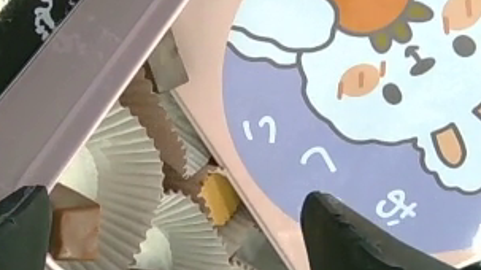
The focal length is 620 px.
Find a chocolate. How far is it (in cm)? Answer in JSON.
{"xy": [75, 213], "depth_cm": 18.6}
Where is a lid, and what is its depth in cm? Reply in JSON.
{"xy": [448, 18], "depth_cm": 23.1}
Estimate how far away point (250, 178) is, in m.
0.27
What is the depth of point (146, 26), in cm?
20.1
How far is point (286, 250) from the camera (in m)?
0.29
